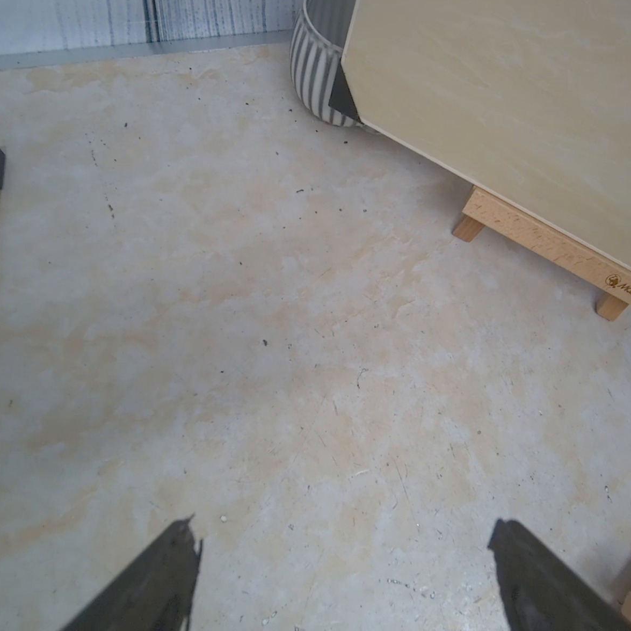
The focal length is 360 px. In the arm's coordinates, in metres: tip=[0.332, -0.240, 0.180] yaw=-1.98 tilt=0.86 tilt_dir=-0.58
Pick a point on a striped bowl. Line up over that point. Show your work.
Striped bowl: at (316, 70)
Where the gripper would land: (290, 500)
Offset right in the image ~ 0.003 m
Offset up in the image ~ 0.303 m
Image right, in the arm's axes = (cos(yaw), sin(yaw)) = (cos(-1.98), sin(-1.98)) = (-0.398, -0.917)
Image up, in the arm's axes = (-sin(yaw), cos(yaw)) = (0.917, -0.398)
Move = offset right * image right + offset up * image up = 0.003 * (-0.398, -0.917) + 0.303 * (0.917, -0.398) = (0.277, -0.123) m
Target = tip + move = (0.332, -0.240) + (0.277, -0.123) = (0.609, -0.363) m
Distance to move = sqrt(0.277**2 + (-0.123)**2) = 0.303 m
Lined up to begin with (within 0.02 m)? 0.303 >= 0.02, so no
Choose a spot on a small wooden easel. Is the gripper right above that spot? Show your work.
Small wooden easel: at (561, 254)
Where the gripper would land: (290, 500)
Offset right in the image ~ 0.201 m
Offset up in the image ~ 0.167 m
Image right, in the arm's axes = (cos(yaw), sin(yaw)) = (cos(-1.98), sin(-1.98)) = (-0.398, -0.917)
Image up, in the arm's axes = (-sin(yaw), cos(yaw)) = (0.917, -0.398)
Move = offset right * image right + offset up * image up = 0.201 * (-0.398, -0.917) + 0.167 * (0.917, -0.398) = (0.073, -0.251) m
Target = tip + move = (0.332, -0.240) + (0.073, -0.251) = (0.405, -0.491) m
Distance to move = sqrt(0.073**2 + (-0.251)**2) = 0.261 m
Lined up (within 0.02 m)? 0.261 >= 0.02, so no
